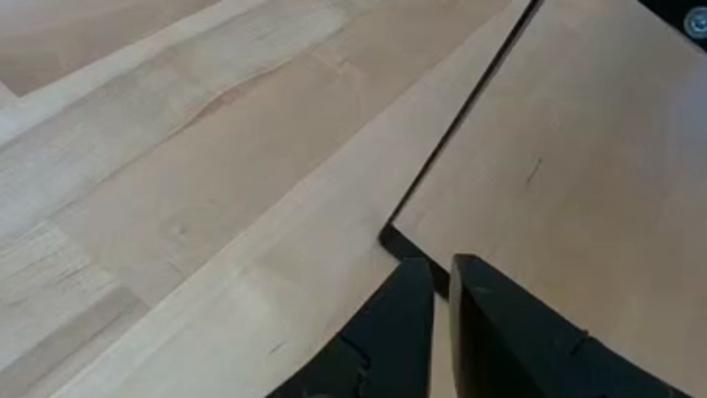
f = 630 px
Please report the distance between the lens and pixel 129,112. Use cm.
24.9 centimetres
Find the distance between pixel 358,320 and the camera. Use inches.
3.1 inches
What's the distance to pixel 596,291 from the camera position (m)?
0.278 metres
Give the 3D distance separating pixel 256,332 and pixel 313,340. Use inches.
0.8 inches
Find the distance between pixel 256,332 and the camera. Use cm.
21.6 centimetres
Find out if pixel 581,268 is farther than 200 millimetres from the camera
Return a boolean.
true
